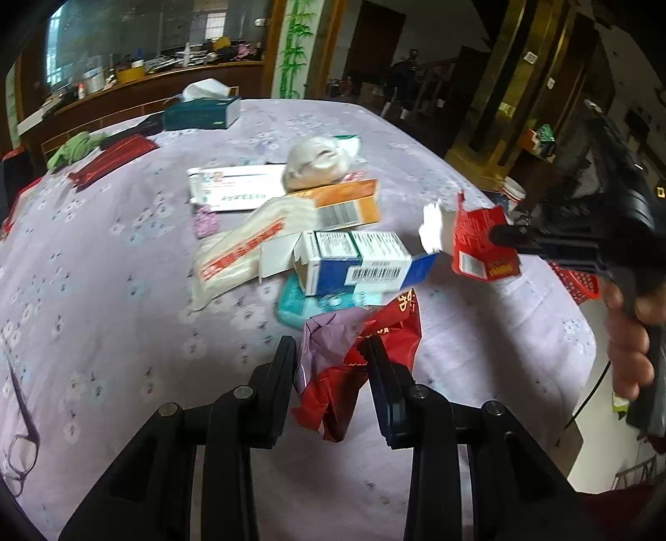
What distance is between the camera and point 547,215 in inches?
4.59

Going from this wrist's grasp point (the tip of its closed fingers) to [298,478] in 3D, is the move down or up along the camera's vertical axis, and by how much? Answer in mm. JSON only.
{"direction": "down", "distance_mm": 90}

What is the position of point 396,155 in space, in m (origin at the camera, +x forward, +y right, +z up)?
(0.445, 0.126, 0.234)

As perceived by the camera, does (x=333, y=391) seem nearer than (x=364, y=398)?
Yes

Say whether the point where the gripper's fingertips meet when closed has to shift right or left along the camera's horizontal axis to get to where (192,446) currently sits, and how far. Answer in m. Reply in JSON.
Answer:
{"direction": "left", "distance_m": 0.046}

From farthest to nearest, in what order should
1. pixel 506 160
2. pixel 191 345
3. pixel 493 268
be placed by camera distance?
1. pixel 506 160
2. pixel 493 268
3. pixel 191 345

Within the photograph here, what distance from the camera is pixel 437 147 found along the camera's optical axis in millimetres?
2324

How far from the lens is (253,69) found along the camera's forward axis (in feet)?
2.444

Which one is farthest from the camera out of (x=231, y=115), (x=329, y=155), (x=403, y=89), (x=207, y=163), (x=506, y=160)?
(x=403, y=89)

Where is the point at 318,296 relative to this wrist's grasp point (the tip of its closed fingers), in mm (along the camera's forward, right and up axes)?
(52, -9, 21)

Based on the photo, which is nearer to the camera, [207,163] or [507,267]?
[507,267]

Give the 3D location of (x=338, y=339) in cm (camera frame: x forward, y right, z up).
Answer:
(11.6, 0.3, -2.9)

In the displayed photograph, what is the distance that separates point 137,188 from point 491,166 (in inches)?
90.21

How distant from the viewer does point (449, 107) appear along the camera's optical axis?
8.347 ft

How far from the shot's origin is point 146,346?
0.151m

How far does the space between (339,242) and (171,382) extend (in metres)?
0.156

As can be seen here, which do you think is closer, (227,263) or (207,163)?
(227,263)

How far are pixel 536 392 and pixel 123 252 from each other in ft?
1.440

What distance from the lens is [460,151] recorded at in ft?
6.038

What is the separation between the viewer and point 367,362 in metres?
0.104

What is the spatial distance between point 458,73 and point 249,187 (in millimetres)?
3679

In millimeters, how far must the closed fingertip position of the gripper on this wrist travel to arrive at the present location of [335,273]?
58

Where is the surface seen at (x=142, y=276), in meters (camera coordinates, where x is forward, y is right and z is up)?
(0.185, -0.171, 0.001)

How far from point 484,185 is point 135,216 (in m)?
2.387

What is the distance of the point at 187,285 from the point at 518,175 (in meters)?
2.904

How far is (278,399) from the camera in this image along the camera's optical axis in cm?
7.6

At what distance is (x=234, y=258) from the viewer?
0.599 ft
